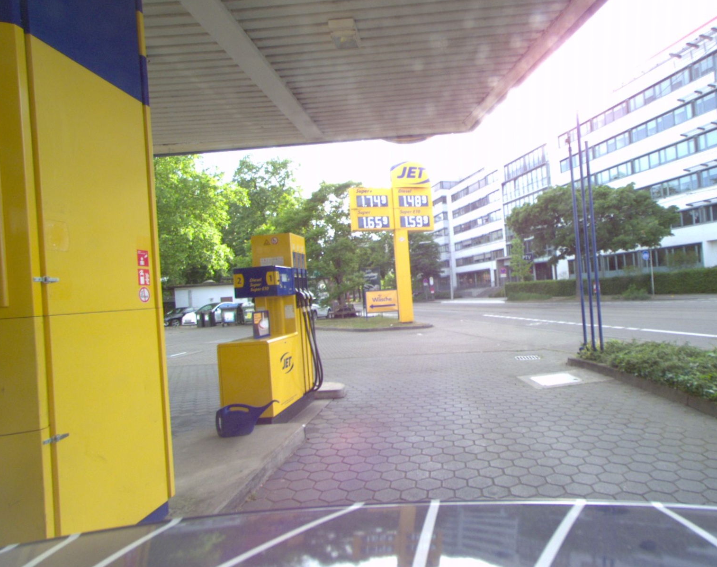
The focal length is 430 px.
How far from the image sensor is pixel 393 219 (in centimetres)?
2080

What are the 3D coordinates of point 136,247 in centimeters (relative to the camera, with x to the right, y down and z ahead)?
(-132, -22, 297)

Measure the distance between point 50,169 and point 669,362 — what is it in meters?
6.87

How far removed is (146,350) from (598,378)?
662cm

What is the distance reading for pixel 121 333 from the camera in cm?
279

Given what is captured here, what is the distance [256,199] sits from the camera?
60.0 meters

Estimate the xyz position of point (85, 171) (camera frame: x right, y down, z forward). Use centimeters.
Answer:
(-142, -60, 264)

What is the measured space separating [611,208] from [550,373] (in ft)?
81.7

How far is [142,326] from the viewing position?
9.67 ft

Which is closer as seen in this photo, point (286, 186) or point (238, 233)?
point (286, 186)

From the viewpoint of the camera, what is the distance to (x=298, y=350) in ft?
19.6

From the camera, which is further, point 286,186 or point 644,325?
point 286,186

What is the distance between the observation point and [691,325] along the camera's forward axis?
13.0m

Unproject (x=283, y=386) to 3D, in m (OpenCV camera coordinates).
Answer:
(-0.80, 1.21, 5.31)

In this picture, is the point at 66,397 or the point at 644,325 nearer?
the point at 66,397

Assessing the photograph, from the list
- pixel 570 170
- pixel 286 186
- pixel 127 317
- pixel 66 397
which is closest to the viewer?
pixel 66 397

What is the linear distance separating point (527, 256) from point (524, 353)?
48982 millimetres

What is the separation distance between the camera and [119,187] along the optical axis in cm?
284

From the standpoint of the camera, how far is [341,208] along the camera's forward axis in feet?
95.5

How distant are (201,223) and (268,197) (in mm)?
21122

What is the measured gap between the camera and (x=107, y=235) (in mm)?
2755

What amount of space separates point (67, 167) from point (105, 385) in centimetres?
116

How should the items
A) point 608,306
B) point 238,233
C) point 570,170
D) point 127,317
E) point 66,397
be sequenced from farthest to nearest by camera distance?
1. point 238,233
2. point 608,306
3. point 570,170
4. point 127,317
5. point 66,397
